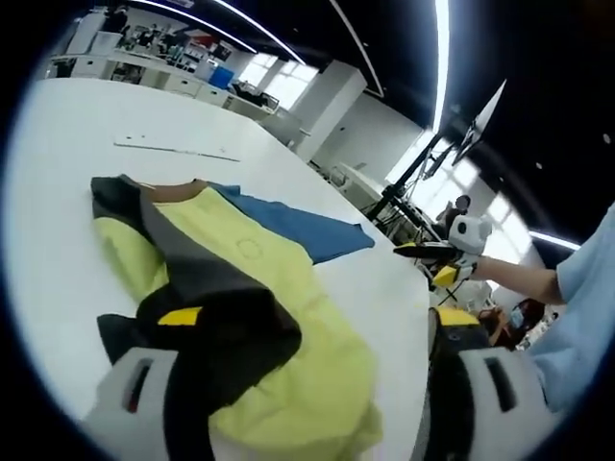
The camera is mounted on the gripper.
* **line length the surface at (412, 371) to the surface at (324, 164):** 519.4 centimeters
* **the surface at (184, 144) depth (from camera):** 31.7 centimeters
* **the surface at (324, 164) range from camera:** 509.2 centimeters
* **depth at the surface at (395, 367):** 20.6 centimeters
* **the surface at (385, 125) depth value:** 439.8 centimeters
